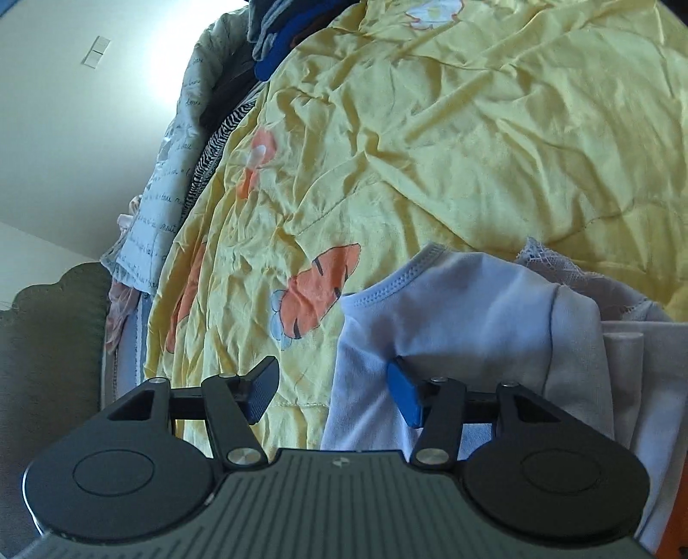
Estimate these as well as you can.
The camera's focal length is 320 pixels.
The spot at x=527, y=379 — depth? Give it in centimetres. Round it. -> 10
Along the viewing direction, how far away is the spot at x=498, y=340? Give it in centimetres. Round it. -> 11
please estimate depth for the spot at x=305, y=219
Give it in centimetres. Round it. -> 24
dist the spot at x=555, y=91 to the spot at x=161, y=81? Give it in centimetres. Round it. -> 181
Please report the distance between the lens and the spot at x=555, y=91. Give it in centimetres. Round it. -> 12
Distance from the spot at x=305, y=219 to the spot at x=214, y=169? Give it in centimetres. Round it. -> 46
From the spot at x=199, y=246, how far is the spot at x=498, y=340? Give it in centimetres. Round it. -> 44
